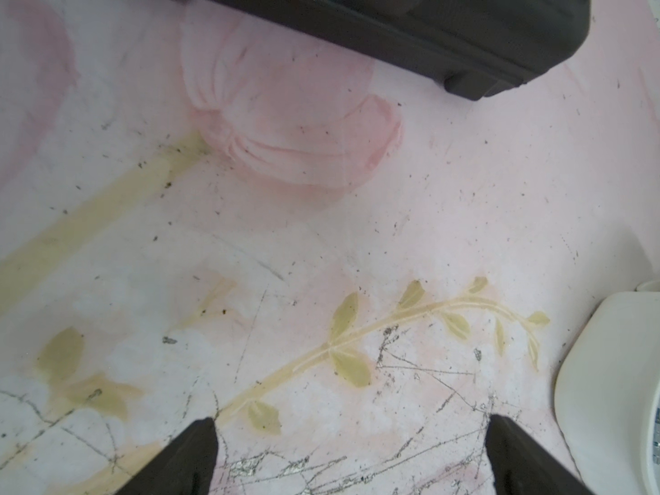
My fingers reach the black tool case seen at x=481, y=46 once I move 61mm right, 109mm up and 108mm forward.
